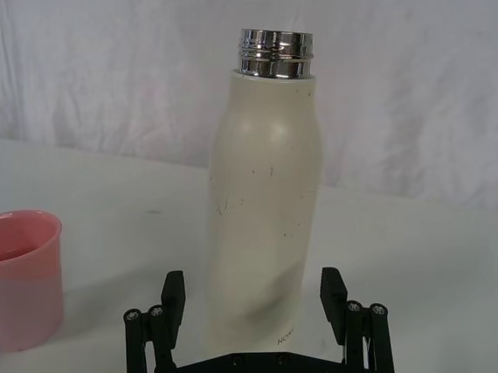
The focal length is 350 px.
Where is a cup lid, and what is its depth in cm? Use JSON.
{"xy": [11, 275], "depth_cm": 21.6}
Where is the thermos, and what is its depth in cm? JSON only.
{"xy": [263, 193], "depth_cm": 18.5}
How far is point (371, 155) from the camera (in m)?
0.585
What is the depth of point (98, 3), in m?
0.589
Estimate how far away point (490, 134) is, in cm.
53.6
